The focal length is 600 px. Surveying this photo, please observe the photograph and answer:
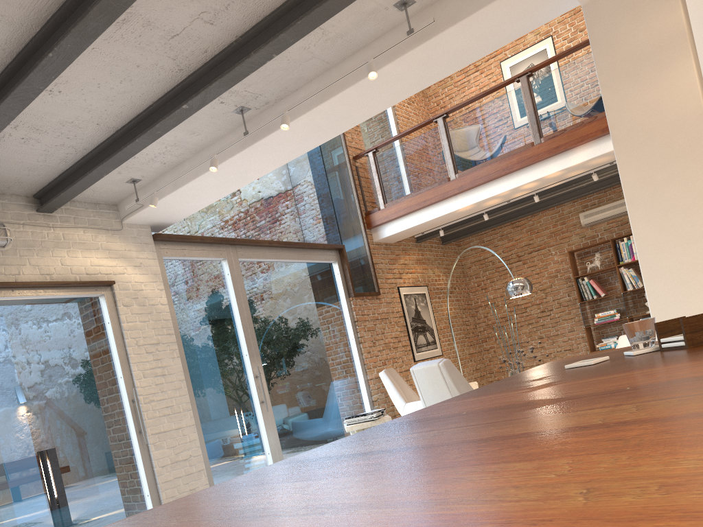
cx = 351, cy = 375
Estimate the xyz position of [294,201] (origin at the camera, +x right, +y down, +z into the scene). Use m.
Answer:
(-0.81, -2.47, 8.53)

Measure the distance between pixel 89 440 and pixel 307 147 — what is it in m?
3.00

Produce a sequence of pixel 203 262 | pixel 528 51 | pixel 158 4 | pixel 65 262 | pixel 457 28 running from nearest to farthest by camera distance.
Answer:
pixel 158 4
pixel 457 28
pixel 65 262
pixel 203 262
pixel 528 51

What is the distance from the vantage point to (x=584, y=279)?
32.2 feet

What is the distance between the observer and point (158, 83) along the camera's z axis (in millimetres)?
3669

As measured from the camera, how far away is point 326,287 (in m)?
7.93

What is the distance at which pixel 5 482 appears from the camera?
4453mm

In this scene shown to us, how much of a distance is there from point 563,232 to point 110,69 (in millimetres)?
8277

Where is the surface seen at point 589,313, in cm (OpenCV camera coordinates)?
(396, -102, 997)

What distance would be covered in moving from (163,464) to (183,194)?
7.85ft

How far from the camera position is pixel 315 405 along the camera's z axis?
7.34 m

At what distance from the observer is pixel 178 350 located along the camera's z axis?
5813mm

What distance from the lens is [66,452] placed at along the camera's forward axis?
4.85 metres

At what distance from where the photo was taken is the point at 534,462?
0.63 meters

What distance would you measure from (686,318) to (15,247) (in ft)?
15.8

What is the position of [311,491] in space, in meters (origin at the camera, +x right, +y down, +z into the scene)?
(-0.05, 0.15, 0.75)

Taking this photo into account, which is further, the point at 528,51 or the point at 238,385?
the point at 528,51

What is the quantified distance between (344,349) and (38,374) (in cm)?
403

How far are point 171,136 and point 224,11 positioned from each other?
1.46m

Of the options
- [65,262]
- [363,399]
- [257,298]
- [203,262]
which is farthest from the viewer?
[363,399]

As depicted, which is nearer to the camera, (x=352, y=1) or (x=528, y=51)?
(x=352, y=1)

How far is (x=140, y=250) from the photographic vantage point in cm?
563
